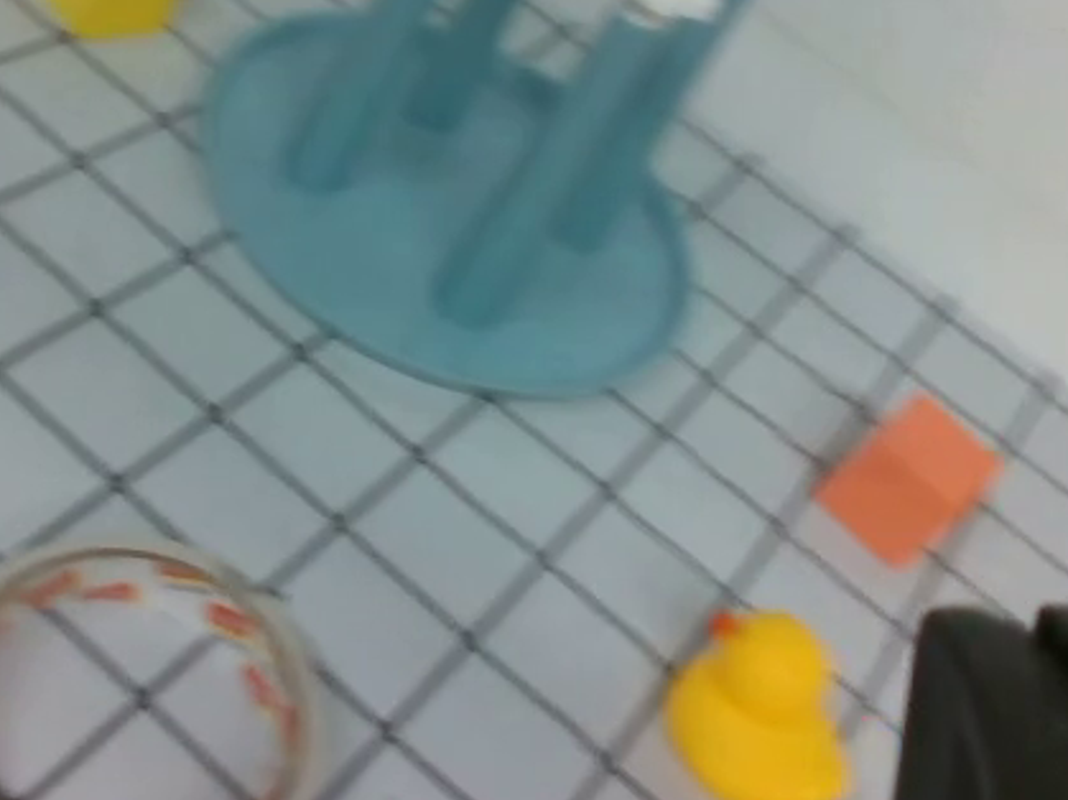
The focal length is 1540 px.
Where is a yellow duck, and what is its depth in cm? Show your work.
Position in the image: (758, 712)
Edge pixels: (663, 735), (832, 709)
Span in pixels = √((832 - 663)² + (735 - 709)²) = 171 px
Physical span ≈ 4.5 cm
Distance from the camera = focal length · physical span / span in pixels = 1540 · 4.5 / 171 = 40.5 cm
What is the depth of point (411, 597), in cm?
41.2
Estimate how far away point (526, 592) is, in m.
0.43
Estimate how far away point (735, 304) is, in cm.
55.2
